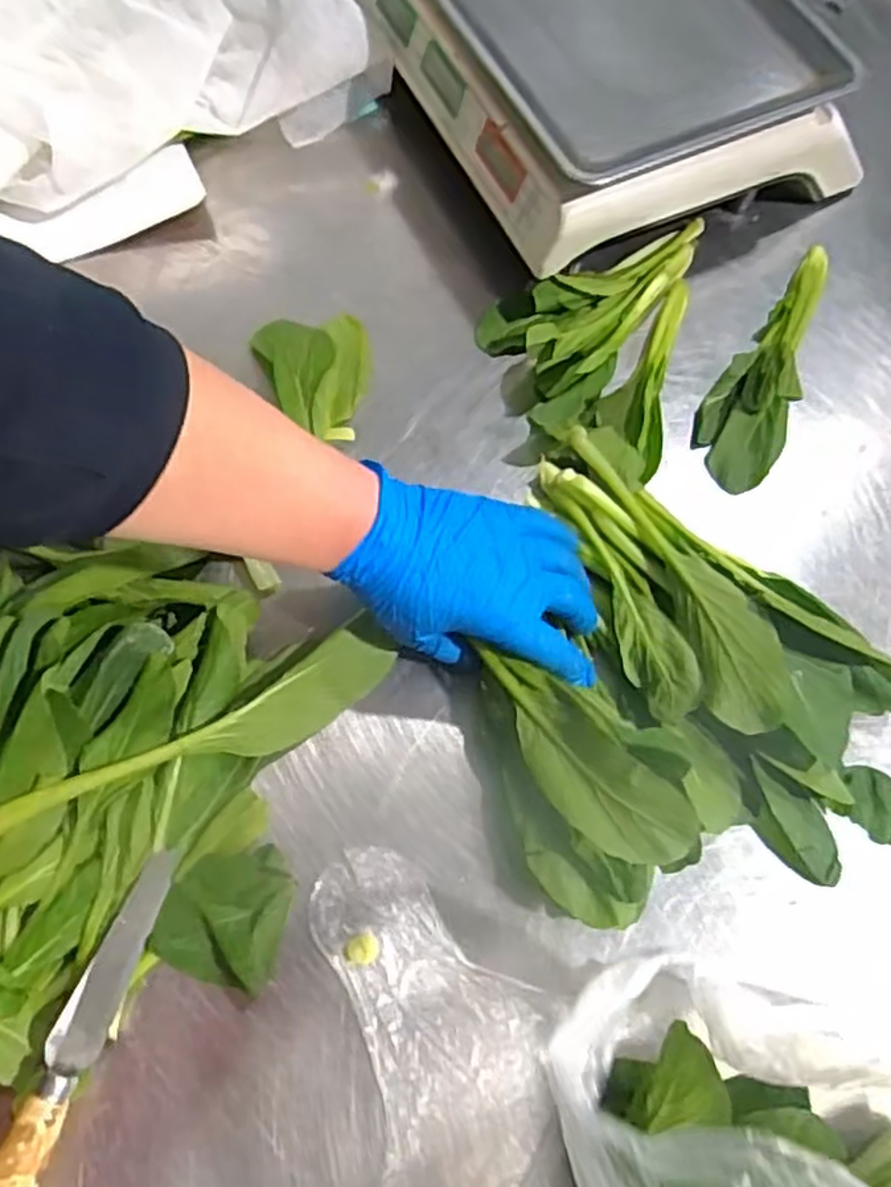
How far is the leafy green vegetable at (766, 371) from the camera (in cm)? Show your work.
Opposite edges: (828, 264), (704, 461)
Real span ≈ 17.2 cm
Span in the image = √((828 - 704)² + (461 - 264)²) = 233 px
Focal length ≈ 810 px
Depth = focal length × real span / span in the image = 810 × 17.2 / 233 = 59.8 cm
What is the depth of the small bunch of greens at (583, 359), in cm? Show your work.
Opposite edges: (642, 247), (642, 485)
Real span ≈ 17.5 cm
Span in the image = 485 - 247 = 238 px
Depth = focal length × real span / span in the image = 810 × 17.5 / 238 = 59.6 cm
